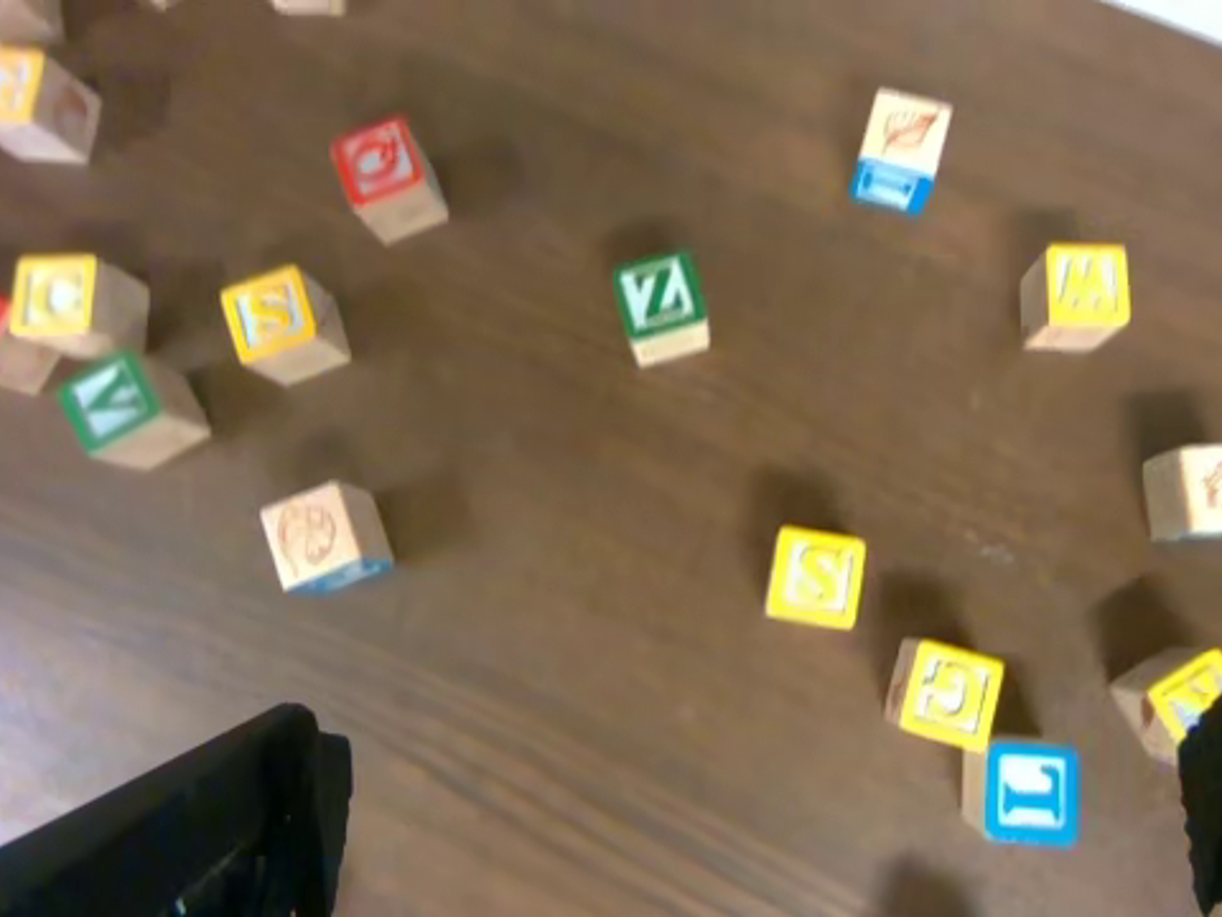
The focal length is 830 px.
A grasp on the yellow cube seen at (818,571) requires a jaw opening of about 3.2 cm.
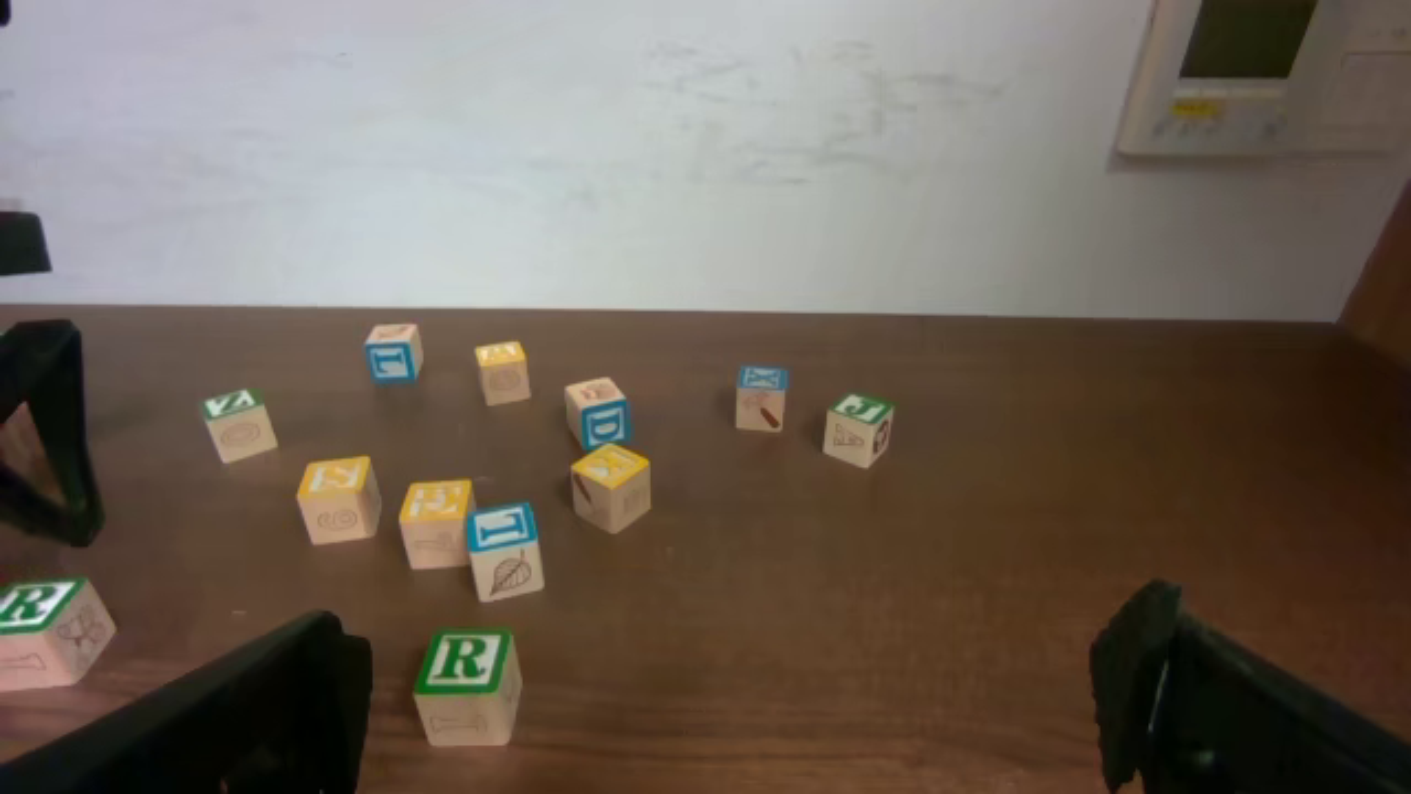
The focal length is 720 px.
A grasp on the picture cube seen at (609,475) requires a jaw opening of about 4.0 cm.
